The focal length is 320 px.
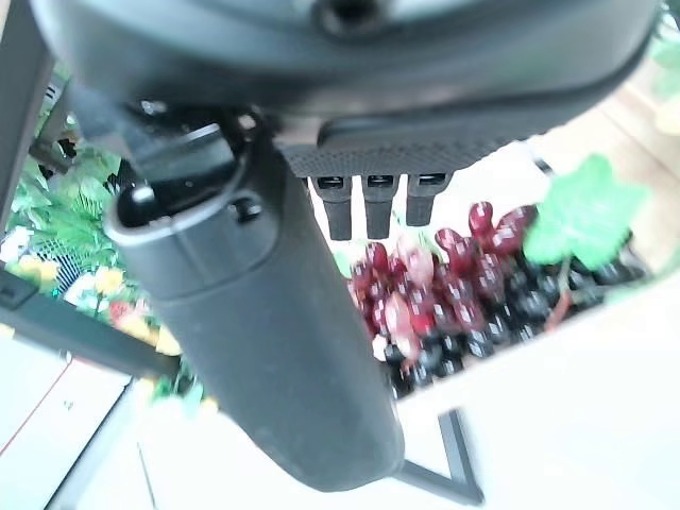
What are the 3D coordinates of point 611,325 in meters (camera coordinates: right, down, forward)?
(0.144, 0.032, 0.168)

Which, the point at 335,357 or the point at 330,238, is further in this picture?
the point at 330,238

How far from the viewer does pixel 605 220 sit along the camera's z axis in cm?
17.3

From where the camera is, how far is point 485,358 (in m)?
0.218

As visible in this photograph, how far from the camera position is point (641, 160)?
0.641 ft

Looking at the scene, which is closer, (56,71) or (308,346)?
(308,346)

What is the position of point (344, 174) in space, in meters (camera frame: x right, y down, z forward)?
(0.001, -0.024, 0.085)

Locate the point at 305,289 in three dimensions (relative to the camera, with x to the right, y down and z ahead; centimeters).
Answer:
(-0.7, 0.5, 6.4)

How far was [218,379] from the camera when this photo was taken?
67mm

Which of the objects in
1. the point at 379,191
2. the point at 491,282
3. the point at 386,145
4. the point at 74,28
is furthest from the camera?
the point at 491,282

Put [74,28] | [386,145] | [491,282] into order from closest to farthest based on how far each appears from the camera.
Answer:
[74,28]
[386,145]
[491,282]

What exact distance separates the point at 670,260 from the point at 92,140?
0.839ft

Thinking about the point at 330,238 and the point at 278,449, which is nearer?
the point at 278,449

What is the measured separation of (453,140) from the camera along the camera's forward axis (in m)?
0.060

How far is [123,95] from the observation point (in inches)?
1.86

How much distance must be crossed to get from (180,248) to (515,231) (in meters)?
0.236

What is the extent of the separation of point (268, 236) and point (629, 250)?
22.4 centimetres

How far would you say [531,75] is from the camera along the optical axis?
4.5 cm

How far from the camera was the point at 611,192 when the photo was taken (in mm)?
167

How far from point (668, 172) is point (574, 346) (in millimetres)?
118

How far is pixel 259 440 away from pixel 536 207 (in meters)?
0.222

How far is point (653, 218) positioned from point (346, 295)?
0.223 m

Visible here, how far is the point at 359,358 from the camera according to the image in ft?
0.255
